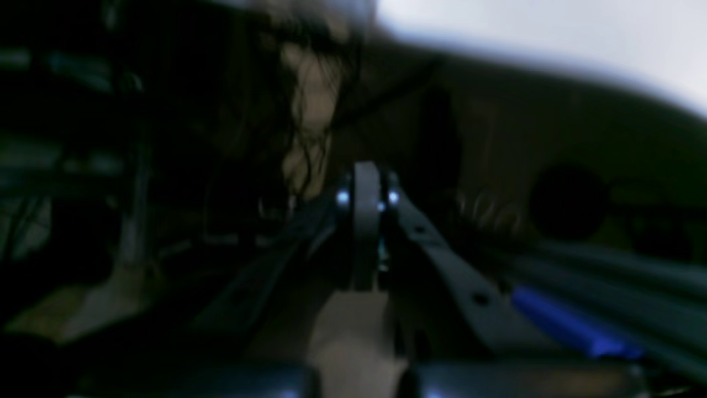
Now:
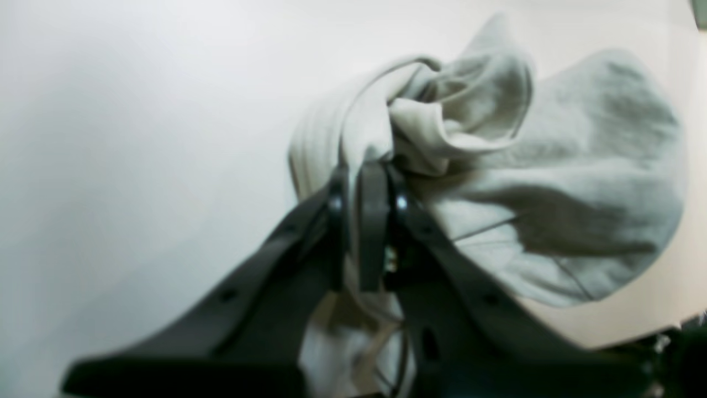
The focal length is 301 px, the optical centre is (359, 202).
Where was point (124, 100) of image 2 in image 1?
out of view
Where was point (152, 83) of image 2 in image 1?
out of view
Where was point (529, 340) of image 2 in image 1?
on the gripper
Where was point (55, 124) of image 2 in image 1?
out of view
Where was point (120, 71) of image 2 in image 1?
out of view
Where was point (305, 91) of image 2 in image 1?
out of view
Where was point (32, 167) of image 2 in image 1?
out of view
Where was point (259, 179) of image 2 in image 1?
out of view
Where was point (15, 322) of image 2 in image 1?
out of view
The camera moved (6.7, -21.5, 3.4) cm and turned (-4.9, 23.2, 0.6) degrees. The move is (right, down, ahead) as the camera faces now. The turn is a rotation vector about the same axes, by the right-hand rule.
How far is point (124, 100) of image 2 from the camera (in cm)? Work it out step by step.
Same point in image 1: out of view, so can't triangulate
Estimated depth: about 12.3 cm
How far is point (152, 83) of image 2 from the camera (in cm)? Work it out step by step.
Same point in image 1: out of view, so can't triangulate
Estimated depth: about 12.7 cm
